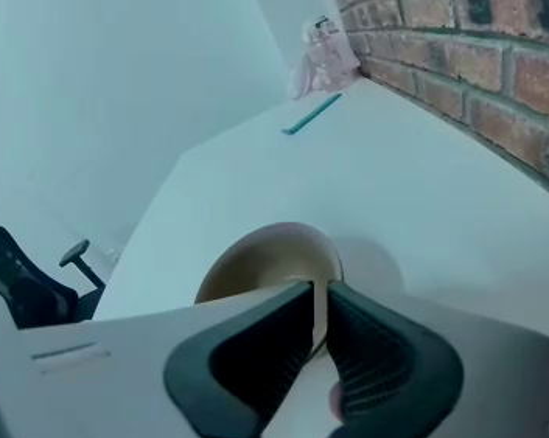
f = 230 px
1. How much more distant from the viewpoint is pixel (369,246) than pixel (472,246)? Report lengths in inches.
2.2
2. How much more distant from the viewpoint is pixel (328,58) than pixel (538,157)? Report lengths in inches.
13.0
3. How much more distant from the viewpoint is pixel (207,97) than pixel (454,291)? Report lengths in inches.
24.7
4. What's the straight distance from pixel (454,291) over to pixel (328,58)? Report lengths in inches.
20.8
